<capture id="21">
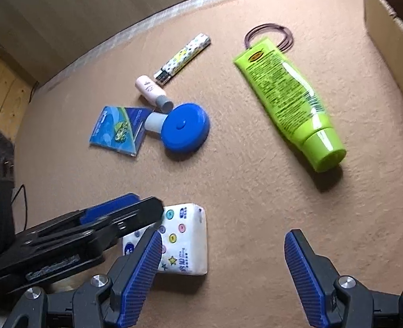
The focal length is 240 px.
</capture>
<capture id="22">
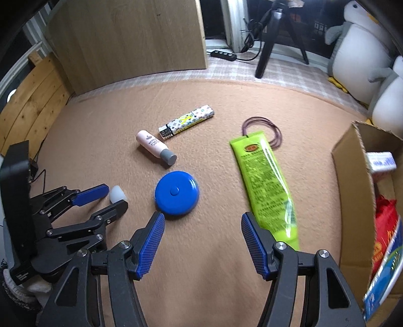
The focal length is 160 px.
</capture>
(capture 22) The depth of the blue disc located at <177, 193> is 0.165 m.
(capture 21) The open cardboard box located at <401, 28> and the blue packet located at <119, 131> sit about 0.301 m from each other.
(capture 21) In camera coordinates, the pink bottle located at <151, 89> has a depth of 0.265 m.
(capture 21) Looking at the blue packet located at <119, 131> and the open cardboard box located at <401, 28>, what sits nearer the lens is the open cardboard box.
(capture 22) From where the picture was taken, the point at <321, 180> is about 0.151 m away.
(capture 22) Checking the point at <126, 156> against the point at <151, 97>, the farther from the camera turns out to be the point at <151, 97>.
